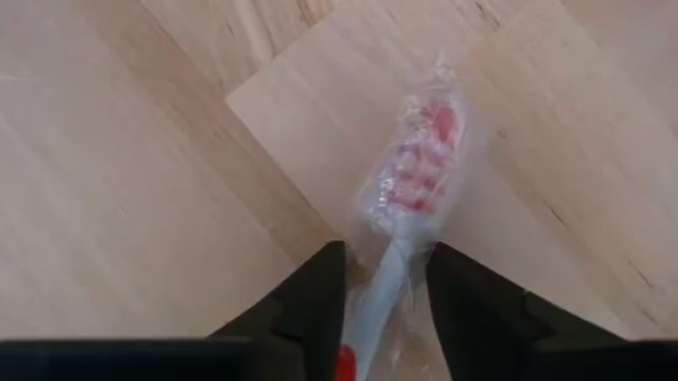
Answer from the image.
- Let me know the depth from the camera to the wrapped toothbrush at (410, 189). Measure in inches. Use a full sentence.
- The picture puts the wrapped toothbrush at (410, 189) at a depth of 3.9 inches.
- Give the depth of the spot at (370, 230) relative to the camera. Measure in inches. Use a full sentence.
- The spot at (370, 230) has a depth from the camera of 4.0 inches.
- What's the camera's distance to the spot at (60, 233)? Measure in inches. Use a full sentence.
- Looking through the camera, the spot at (60, 233) is about 4.0 inches away.
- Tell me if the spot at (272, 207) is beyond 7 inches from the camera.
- No.
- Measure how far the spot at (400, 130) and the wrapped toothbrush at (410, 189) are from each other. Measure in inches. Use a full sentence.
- The distance from the spot at (400, 130) to the wrapped toothbrush at (410, 189) is 0.6 inches.
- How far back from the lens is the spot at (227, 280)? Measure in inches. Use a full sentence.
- The spot at (227, 280) lies at roughly 3.9 inches from the camera.
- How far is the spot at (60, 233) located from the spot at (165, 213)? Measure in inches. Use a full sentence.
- The estimated distance from the spot at (165, 213) to the spot at (60, 233) is 1.1 inches.
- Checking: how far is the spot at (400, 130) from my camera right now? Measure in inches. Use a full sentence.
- The estimated depth of the spot at (400, 130) from the camera is 4.0 inches.
